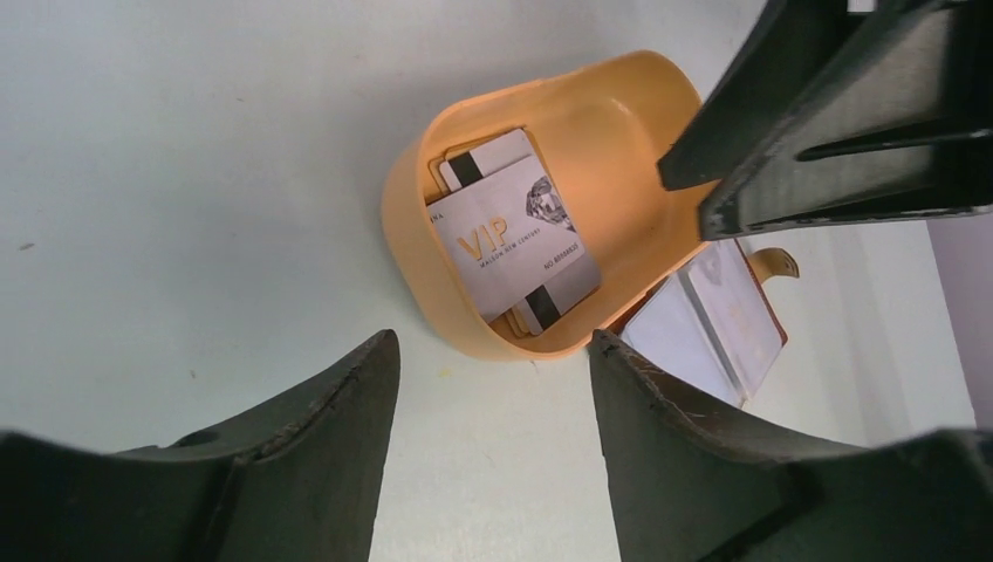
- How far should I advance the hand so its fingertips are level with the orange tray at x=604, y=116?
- It's 17.0cm.
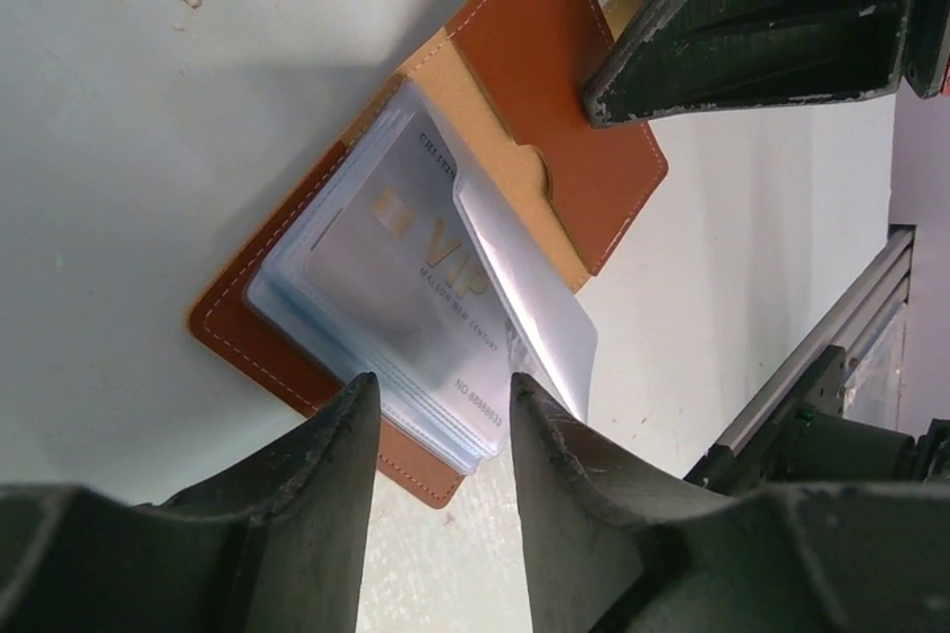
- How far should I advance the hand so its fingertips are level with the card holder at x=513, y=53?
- It's 8.1cm.
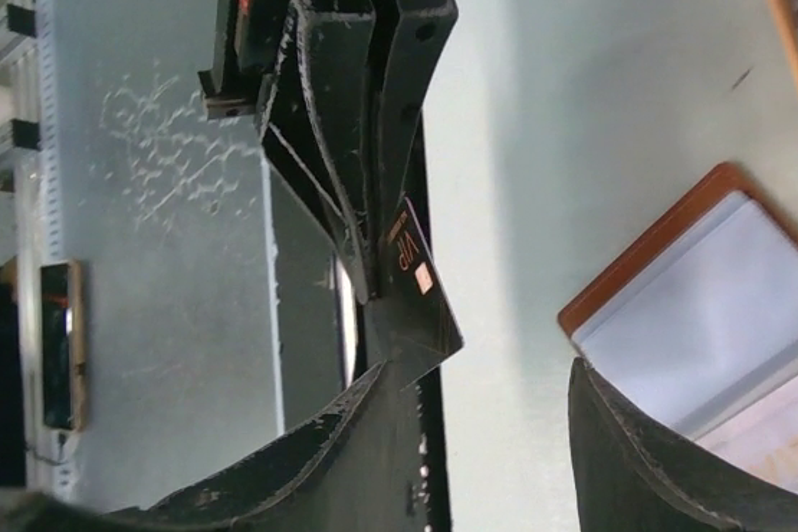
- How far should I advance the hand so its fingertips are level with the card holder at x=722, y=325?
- It's 6.8cm.
